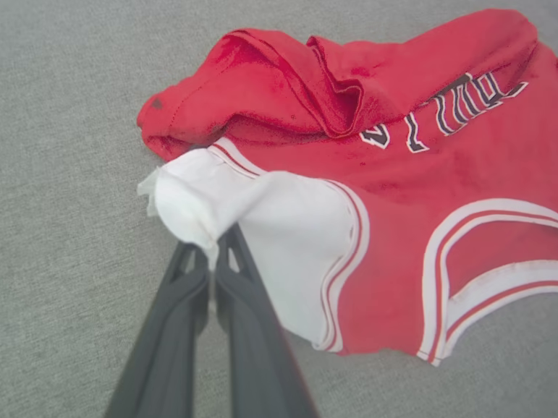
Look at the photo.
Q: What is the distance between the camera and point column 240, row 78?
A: Around 9.1 in.
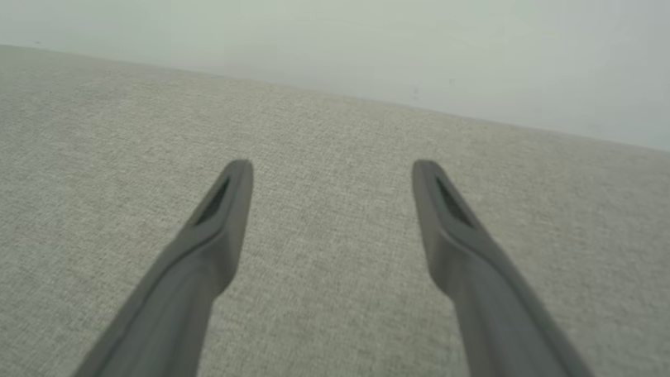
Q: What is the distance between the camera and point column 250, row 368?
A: Around 5.8 in.
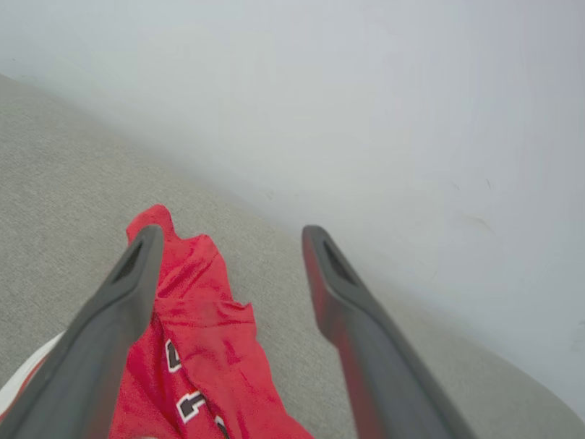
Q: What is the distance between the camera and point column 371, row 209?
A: Around 22.2 in.
